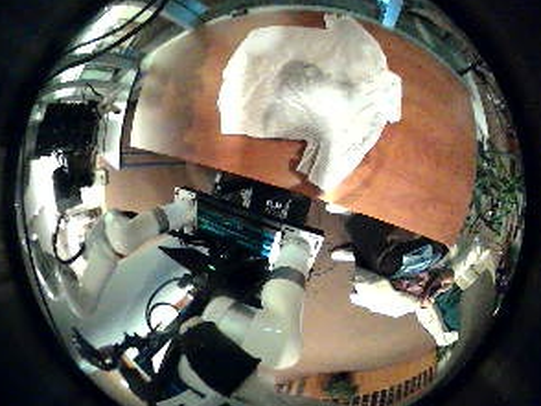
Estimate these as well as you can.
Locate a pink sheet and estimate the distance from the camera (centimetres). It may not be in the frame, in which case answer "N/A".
N/A
Length of the straight line joining the garment at (311,90) and point (302,124) (centimetres)? Reply in plain English. It may not be in the frame, in which case answer "N/A".
Just about 8.6 centimeters.
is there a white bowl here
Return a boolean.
false
